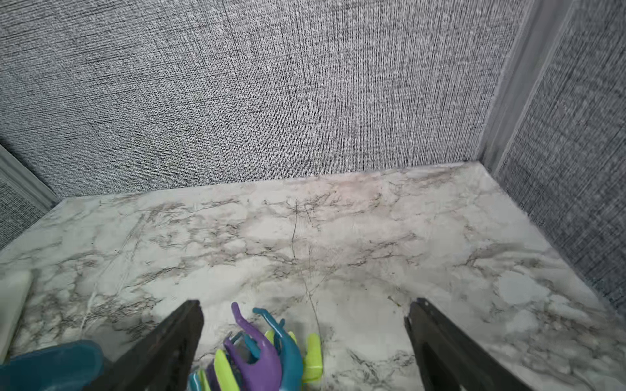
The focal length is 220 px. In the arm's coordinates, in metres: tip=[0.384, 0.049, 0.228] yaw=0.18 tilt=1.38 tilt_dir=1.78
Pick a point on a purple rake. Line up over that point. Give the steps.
Purple rake: at (263, 373)
Going straight down, the gripper lands: below the picture
Gap right in the picture ~ -0.079 m
Gap up in the picture ~ 0.031 m
Picture right, in the arm's axes = (cos(yaw), sin(yaw)) = (cos(0.18), sin(0.18)) = (0.984, 0.179)
Picture up, in the arm's axes = (-sin(yaw), cos(yaw)) = (-0.179, 0.984)
Move = gap right * picture right + gap up * picture up = -0.079 * (0.984, 0.179) + 0.031 * (-0.179, 0.984) = (-0.083, 0.016) m
Goal = tip + move = (0.384, 0.049) + (-0.083, 0.016) = (0.301, 0.065) m
Distance to move = sqrt((-0.083)**2 + 0.016**2) = 0.085 m
Lined up before the move (within 0.02 m)? 0.085 >= 0.02, so no
